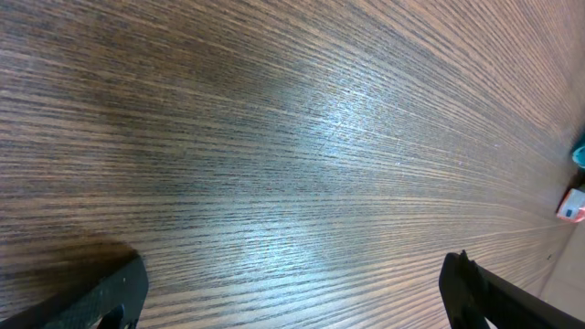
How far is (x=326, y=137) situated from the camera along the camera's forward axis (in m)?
0.127

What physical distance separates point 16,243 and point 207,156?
5.4 cm

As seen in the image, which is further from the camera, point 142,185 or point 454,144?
point 454,144

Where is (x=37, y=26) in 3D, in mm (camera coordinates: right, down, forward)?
(-56, -31, 65)

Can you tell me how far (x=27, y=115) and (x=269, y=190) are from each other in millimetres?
76

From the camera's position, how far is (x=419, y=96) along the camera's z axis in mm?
156

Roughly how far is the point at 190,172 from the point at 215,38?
4.2cm

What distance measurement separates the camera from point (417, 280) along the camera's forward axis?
240mm

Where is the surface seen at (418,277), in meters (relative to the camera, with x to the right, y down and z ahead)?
(0.101, 0.091, 0.239)

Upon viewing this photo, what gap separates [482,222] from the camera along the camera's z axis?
0.288m

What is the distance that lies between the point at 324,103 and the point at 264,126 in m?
0.028

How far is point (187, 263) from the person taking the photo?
0.108 meters

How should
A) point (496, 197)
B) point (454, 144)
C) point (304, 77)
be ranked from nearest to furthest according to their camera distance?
1. point (304, 77)
2. point (454, 144)
3. point (496, 197)

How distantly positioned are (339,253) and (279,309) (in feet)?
0.140

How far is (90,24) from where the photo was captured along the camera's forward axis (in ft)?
0.229

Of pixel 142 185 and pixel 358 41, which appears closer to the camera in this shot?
pixel 142 185

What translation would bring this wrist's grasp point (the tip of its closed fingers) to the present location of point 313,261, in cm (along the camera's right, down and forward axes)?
(1.1, 1.5, 5.6)

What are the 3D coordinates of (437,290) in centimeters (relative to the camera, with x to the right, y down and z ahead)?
(13.6, 11.8, 27.8)

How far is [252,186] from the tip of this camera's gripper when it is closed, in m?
0.034

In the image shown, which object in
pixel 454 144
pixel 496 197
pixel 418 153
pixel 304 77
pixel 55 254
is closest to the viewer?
pixel 55 254

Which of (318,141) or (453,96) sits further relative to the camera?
(453,96)

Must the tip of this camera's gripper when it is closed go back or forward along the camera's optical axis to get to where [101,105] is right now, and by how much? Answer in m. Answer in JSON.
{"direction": "back", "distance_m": 0.019}

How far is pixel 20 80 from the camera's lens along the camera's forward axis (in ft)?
0.217

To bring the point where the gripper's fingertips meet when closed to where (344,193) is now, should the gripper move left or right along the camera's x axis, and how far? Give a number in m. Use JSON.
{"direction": "right", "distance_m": 0.026}

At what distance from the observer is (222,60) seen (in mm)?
91

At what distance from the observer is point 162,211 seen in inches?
3.76

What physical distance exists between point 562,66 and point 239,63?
32.4 cm
